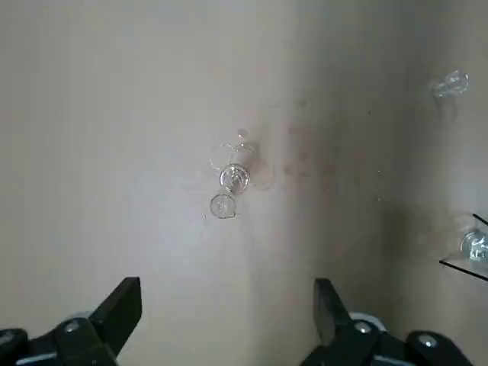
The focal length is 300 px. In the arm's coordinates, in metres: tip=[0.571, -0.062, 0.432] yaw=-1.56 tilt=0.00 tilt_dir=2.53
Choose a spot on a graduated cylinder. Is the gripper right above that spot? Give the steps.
Graduated cylinder: pixel (229, 179)
Where the gripper would land: (245, 184)
Offset right in the picture: about -0.031 m
Offset up in the picture: about 0.009 m
Picture right, in the arm's axes = (cos(yaw), sin(yaw)) = (cos(-1.56), sin(-1.56)) = (0.011, -1.000)
Picture up, in the arm's axes = (-sin(yaw), cos(yaw)) = (1.000, 0.011)
Move = offset right * picture right + offset up * picture up = -0.031 * (0.011, -1.000) + 0.009 * (1.000, 0.011) = (0.009, 0.031) m
New position = tip + move = (0.571, -0.062) + (0.009, 0.031) = (0.580, -0.031) m
Length of the move = sqrt(0.009^2 + 0.031^2) = 0.032 m
Lined up (within 0.02 m)? 0.032 >= 0.02, so no
